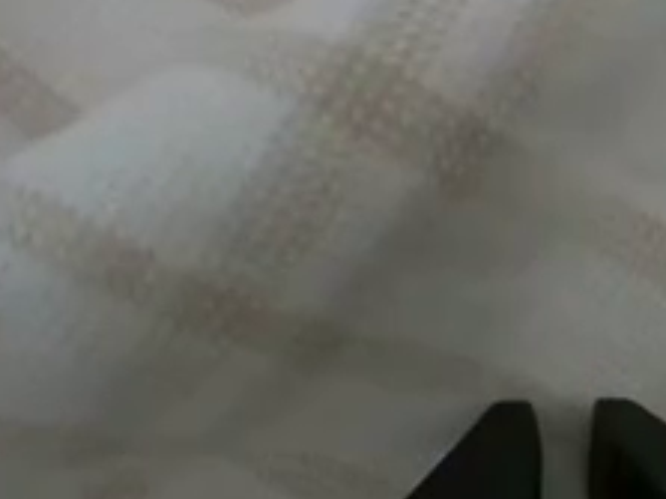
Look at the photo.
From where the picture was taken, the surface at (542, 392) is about 11 cm away.
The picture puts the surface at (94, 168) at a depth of 10 cm.
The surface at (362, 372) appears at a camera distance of 12 cm.
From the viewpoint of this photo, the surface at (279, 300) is 11 cm away.
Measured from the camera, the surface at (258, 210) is 10 cm away.
